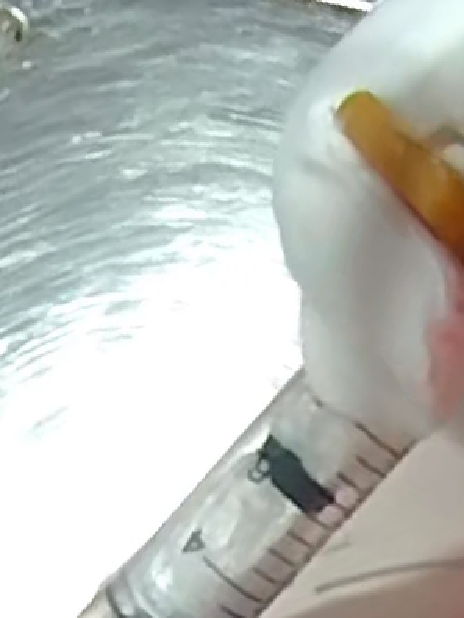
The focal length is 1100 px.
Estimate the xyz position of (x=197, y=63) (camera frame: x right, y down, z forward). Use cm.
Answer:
(-1.0, -6.8, 29.8)

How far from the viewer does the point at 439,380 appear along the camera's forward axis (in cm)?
11.0

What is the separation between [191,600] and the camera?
0.432ft

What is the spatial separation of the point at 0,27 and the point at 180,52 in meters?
0.051

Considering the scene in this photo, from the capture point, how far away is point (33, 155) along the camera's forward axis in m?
0.288

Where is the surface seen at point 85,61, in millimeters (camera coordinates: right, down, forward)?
(-40, -68, 298)

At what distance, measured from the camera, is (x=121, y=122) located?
0.290 meters

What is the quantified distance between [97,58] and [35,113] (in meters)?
0.024

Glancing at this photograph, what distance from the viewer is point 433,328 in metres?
0.109

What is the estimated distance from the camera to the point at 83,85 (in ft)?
0.969

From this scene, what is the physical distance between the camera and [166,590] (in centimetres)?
13.2

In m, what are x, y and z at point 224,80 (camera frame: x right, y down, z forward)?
(-0.002, -0.062, 0.297)

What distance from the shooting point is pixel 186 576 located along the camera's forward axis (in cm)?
13.2

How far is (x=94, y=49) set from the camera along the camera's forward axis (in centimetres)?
30.1
